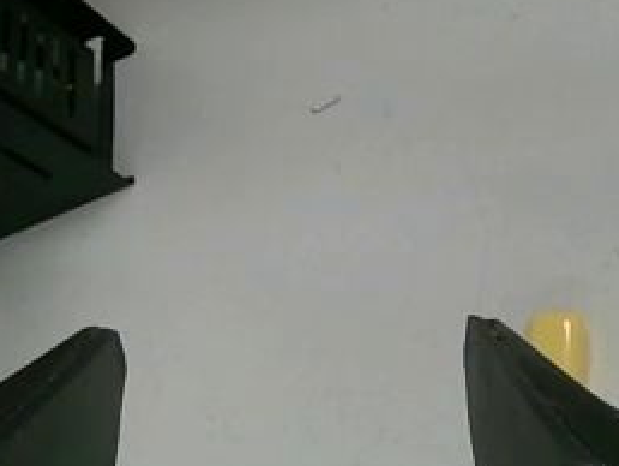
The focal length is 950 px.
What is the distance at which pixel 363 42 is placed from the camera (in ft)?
1.672

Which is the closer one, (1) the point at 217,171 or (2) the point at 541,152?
(2) the point at 541,152

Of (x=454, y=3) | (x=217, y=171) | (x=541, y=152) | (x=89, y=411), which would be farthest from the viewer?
(x=217, y=171)

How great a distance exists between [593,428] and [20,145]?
0.478 meters

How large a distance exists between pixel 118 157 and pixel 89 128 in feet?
0.110

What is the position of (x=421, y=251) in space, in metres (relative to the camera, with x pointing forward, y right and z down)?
(0.441, 0.052, 0.008)

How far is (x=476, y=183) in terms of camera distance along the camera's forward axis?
0.440m

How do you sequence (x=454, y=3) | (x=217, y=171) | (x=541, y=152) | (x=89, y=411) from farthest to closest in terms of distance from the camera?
1. (x=217, y=171)
2. (x=454, y=3)
3. (x=541, y=152)
4. (x=89, y=411)

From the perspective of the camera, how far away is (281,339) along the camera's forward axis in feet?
1.513

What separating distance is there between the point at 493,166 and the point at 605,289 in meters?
0.082

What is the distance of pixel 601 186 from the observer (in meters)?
0.407

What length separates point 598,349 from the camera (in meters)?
0.380

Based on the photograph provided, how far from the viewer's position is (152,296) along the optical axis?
1.695 ft

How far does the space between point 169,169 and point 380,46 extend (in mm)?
142

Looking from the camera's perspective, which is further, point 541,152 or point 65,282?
point 65,282

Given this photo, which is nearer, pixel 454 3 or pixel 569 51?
pixel 569 51

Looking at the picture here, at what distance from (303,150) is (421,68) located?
0.246ft

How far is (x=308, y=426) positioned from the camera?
435mm

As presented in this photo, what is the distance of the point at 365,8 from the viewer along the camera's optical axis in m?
0.518

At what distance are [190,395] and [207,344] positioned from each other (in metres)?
0.026

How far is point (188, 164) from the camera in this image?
54.3cm

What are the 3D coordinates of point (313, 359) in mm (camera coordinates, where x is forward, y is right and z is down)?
(448, 2, 59)

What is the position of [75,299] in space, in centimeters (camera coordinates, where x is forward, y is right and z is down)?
(54.6, -13.4, 3.8)
